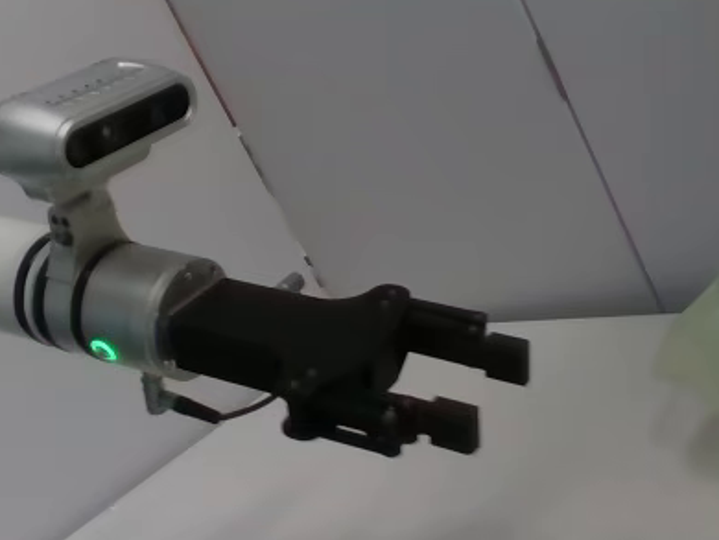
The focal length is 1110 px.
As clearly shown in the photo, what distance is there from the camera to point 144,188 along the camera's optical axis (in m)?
1.043

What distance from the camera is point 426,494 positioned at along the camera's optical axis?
71.3 centimetres

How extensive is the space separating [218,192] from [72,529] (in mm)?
342

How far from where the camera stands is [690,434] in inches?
24.62

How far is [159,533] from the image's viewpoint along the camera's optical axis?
87.7 cm

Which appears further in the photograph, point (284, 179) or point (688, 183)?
point (284, 179)

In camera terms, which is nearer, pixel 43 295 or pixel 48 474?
pixel 43 295

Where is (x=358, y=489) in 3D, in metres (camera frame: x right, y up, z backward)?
(-0.001, -0.153, -0.773)

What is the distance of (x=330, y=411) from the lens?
464 mm

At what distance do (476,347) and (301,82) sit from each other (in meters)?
0.546

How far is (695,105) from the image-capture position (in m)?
0.715

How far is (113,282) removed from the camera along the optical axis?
50.8 centimetres

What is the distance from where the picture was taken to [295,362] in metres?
0.466

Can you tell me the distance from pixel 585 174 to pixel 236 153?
0.406 m

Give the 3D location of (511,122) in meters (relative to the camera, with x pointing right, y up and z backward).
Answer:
(0.113, 0.110, -0.836)

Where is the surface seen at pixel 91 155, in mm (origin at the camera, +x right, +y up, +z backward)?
(-115, 49, -482)

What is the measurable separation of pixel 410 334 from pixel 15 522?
59.5 cm

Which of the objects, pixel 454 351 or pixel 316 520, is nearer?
pixel 454 351

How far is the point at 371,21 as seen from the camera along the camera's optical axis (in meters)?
0.884

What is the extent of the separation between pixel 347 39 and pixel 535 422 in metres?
0.365

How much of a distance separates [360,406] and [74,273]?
151mm

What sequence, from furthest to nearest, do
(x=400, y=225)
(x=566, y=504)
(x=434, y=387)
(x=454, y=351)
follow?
(x=400, y=225), (x=434, y=387), (x=566, y=504), (x=454, y=351)

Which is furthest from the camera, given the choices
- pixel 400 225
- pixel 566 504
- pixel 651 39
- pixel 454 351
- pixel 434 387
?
pixel 400 225
